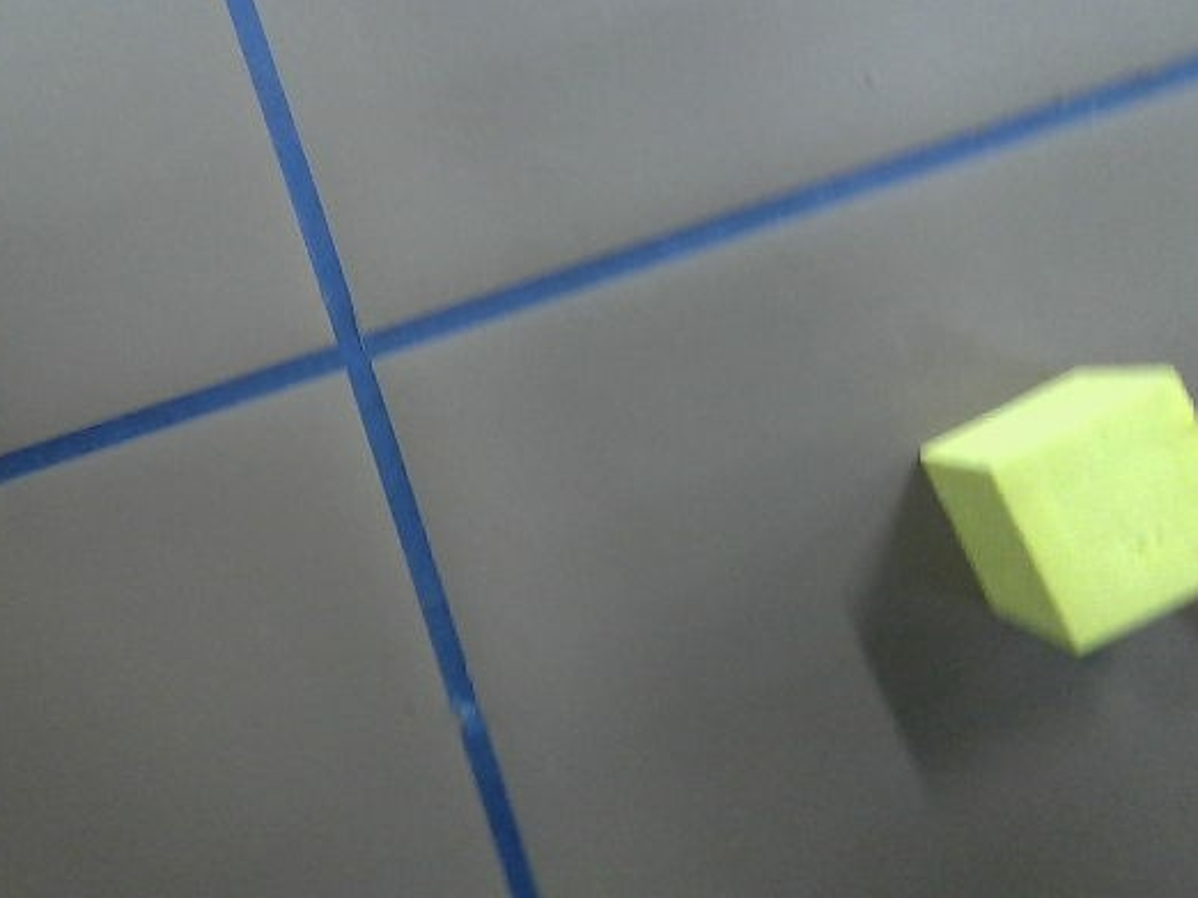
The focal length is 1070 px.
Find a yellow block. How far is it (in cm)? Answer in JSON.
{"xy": [1079, 490], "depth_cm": 31.5}
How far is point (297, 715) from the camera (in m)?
0.378
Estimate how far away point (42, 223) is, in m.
0.386
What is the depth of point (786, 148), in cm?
38.0
